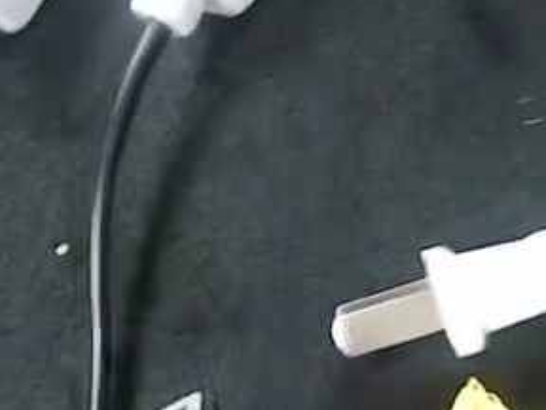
- 3D distance between the spot at <82, 407> and the spot at <213, 126>: 5.7 cm
- the spot at <18, 327> z distance from camera: 16.5 cm
- farther one between the spot at <14, 128> and the spot at <501, 46>: The spot at <14, 128>
- straight-line distance the spot at <18, 327> to the spot at <101, 175>: 3.7 cm
- the spot at <467, 44> camera depth: 14.9 cm
- range to the spot at <213, 126>: 16.0 cm
- range to the spot at <101, 175>: 15.1 cm
